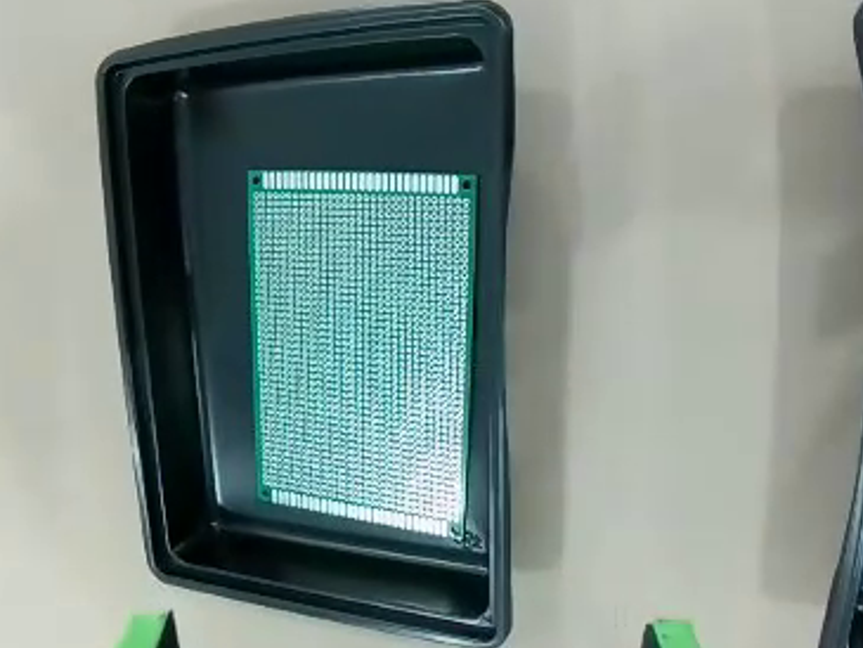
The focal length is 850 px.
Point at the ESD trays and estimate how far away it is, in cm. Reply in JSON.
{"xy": [140, 355], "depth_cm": 28.3}
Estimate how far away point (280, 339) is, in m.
0.289
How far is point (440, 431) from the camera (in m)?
0.275
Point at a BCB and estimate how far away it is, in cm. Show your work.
Pixel: (362, 346)
Endpoints: (355, 518), (363, 173)
Apparent span = √((363 − 355)² + (518 − 173)²) = 345 px
Physical span ≈ 11.9 cm
Distance from the camera = focal length × physical span ÷ apparent span = 850 × 11.9 ÷ 345 = 29.3 cm
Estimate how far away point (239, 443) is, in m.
0.307
